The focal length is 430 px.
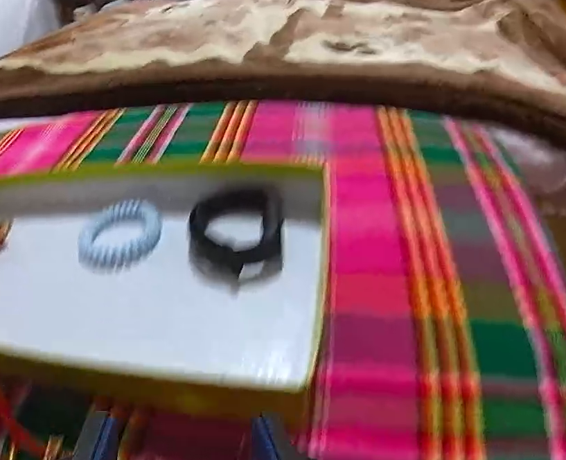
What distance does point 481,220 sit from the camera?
261 millimetres

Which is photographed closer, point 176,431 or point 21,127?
point 176,431

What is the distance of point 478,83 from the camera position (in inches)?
19.76

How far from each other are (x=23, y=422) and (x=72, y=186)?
17.4 cm

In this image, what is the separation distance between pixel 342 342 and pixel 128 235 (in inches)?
5.70

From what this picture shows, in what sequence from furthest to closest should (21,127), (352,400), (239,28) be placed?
1. (239,28)
2. (21,127)
3. (352,400)

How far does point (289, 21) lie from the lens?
108.0cm

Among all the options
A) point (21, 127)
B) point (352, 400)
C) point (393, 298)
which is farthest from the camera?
point (21, 127)

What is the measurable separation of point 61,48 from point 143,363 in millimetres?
988

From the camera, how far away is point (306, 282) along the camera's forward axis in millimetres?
218

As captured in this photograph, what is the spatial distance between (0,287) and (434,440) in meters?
0.252

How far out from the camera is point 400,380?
0.567ft

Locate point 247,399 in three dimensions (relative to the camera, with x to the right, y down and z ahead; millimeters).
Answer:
(-11, 59, 141)

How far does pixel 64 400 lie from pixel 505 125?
1.770ft

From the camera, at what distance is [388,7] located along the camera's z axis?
1.335 m

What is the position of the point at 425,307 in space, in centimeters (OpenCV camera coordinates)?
(7.3, 3.5, 20.5)

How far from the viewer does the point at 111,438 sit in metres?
0.091

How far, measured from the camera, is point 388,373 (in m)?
0.176

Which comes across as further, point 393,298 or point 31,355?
point 393,298

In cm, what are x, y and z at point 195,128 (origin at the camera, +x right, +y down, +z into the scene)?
(-7.5, -9.3, 37.4)

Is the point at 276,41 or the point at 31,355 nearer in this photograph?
the point at 31,355

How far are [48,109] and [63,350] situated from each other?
1.704ft

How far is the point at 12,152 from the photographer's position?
38.5cm
